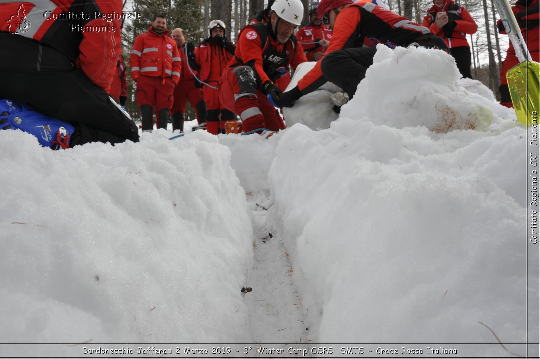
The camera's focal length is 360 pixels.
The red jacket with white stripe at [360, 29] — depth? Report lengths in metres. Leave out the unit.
2.37
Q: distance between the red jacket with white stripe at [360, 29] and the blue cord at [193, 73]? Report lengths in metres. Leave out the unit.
2.39
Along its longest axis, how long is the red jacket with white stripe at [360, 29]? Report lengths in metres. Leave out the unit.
0.78
